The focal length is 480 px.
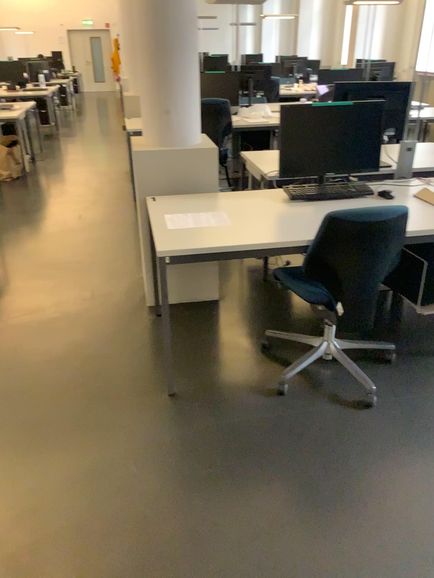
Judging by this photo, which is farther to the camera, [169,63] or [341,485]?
[169,63]

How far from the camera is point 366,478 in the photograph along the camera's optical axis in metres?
1.79

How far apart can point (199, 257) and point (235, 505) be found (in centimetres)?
93

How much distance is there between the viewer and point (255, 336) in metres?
2.70

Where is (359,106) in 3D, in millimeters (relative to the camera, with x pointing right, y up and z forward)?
(757, 934, 2547)

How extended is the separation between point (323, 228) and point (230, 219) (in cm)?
51

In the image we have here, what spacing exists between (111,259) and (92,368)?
1414 mm

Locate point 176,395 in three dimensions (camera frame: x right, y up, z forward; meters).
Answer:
(-0.19, -0.52, 2.25)

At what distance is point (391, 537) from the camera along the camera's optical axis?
5.20 feet

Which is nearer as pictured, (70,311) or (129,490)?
(129,490)

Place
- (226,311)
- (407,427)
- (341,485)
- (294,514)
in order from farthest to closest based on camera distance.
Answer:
(226,311) → (407,427) → (341,485) → (294,514)

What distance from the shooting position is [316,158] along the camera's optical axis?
2.51 metres

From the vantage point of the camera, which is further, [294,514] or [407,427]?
[407,427]

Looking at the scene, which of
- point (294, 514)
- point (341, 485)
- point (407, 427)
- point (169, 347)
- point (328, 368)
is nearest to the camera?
point (294, 514)

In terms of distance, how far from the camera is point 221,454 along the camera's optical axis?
191 centimetres

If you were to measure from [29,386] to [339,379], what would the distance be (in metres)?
1.49

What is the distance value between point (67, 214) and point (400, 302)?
10.7 feet

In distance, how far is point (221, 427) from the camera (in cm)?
205

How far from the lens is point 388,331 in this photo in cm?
262

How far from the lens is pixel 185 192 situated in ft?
8.89

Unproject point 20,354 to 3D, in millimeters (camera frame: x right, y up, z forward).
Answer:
(-1039, -381, 2559)

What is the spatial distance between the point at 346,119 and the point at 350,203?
44 cm

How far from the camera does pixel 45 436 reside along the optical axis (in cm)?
201
